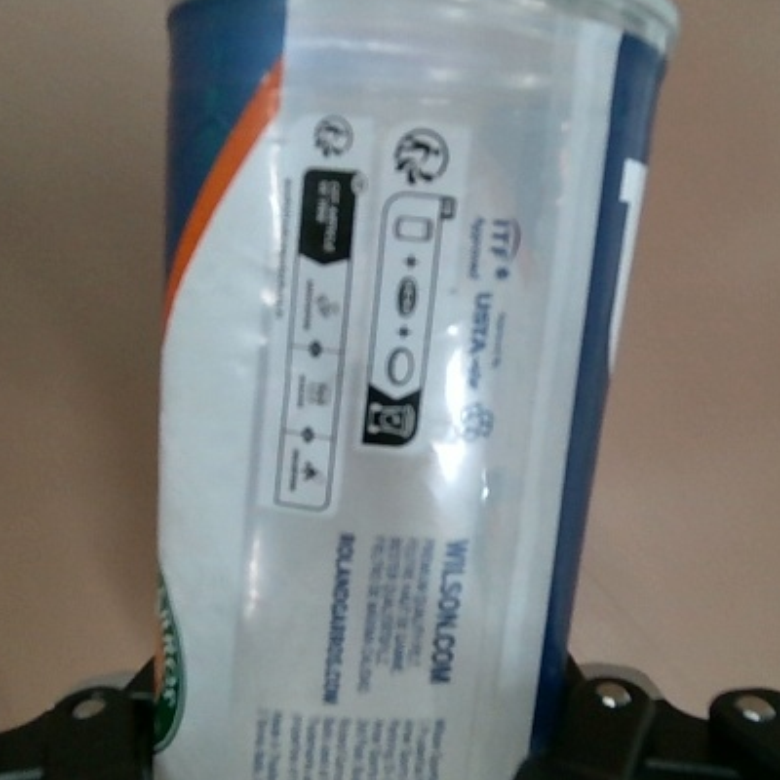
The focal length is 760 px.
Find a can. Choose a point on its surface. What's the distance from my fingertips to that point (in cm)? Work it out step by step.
Where the fingertips would meet: at (370, 621), depth ≈ 16.4 cm
Can: at (412, 100), depth ≈ 9.4 cm
Forward = object depth − fingertip depth = 9.4 − 16.4 = -7.0 cm
Right of the fingertips ≈ 1.0 cm
Down from the fingertips ≈ -9.0 cm
Total distance = √(forward² + right² + down²) = √((-7.0)² + 1.0² + (-9.0)²) = 11.4 cm
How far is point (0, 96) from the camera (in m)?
0.269
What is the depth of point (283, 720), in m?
0.102
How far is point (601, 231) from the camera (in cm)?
10.3
